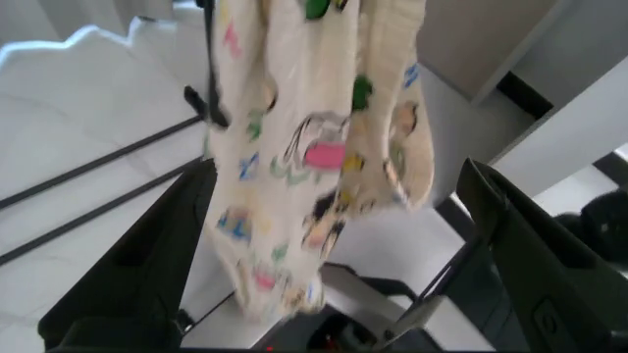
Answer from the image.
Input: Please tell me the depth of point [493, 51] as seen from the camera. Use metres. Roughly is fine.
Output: 1.2
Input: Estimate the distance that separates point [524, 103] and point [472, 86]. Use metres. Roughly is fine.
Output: 0.3
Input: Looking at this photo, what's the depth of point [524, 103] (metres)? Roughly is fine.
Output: 1.4
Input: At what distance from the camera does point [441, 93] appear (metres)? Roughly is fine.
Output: 1.4
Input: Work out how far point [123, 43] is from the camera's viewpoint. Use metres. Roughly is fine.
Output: 1.1
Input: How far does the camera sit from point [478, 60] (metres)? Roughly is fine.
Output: 1.3
